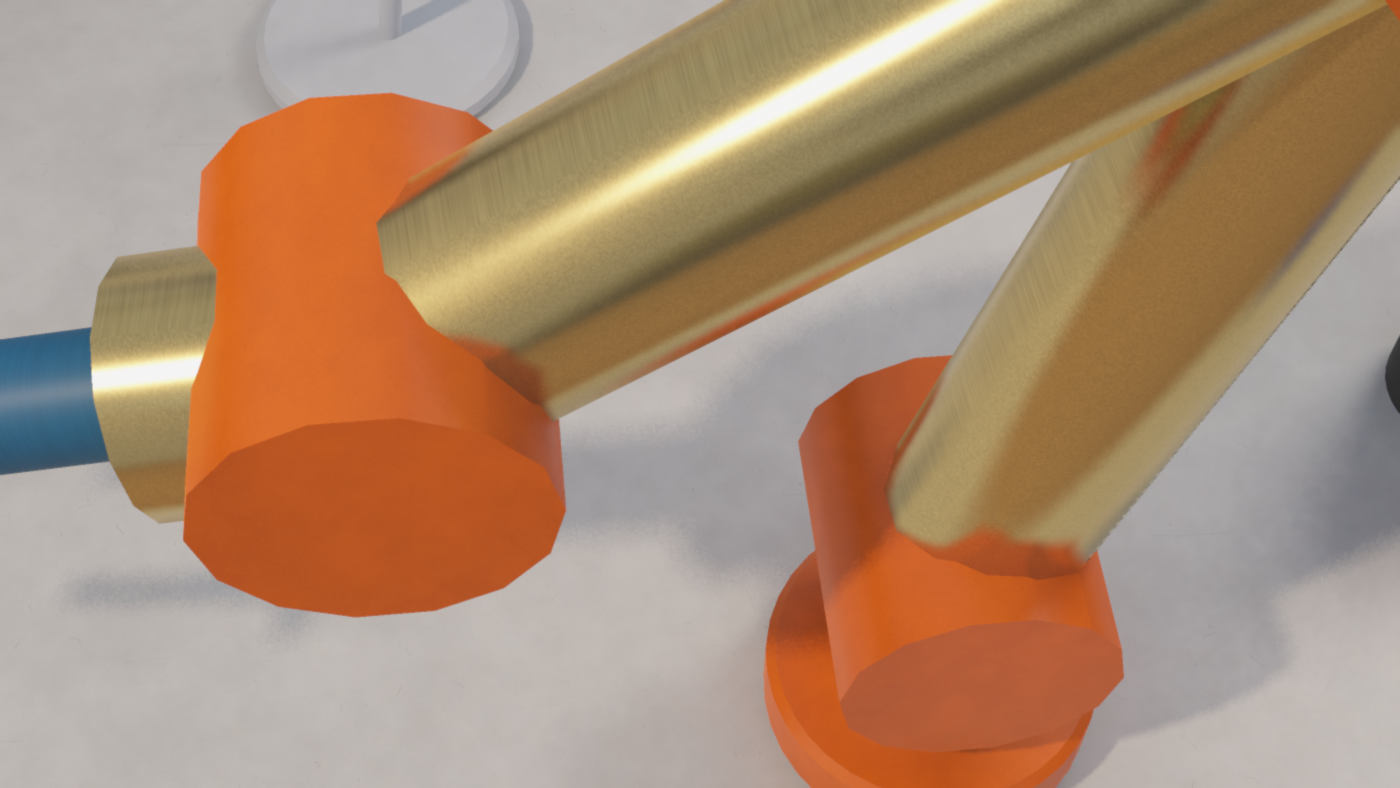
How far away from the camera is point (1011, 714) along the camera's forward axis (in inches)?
30.31

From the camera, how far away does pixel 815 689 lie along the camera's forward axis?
83.8 cm

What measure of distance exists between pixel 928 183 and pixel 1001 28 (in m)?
0.045

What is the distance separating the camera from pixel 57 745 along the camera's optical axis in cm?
85.8

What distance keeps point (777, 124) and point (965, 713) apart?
32.6 centimetres

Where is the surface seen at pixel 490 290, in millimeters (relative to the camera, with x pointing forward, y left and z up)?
(542, 56, 28)

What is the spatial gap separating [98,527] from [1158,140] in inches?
21.65

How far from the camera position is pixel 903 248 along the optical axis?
1.016 m

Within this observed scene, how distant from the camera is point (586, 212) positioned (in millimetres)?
531

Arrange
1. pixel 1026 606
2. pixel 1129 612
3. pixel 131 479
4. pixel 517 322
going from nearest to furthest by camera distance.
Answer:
pixel 517 322 < pixel 131 479 < pixel 1026 606 < pixel 1129 612

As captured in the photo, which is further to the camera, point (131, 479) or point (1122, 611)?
point (1122, 611)

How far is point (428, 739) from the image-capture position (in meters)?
0.861

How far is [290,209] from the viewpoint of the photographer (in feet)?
1.869

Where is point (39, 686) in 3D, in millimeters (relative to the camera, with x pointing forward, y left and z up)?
(873, 286, -127)

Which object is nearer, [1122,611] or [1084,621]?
[1084,621]

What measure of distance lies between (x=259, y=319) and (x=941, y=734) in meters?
0.346

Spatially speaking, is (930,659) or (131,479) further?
(930,659)

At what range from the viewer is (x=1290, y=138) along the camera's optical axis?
0.540m

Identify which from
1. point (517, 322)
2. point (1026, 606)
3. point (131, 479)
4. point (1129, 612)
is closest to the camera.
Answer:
point (517, 322)

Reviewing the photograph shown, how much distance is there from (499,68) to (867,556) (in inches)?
16.89

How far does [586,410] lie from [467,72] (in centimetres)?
21.3

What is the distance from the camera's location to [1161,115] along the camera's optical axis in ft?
1.690

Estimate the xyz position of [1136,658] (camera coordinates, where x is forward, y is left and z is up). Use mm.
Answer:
(886, -192, -116)
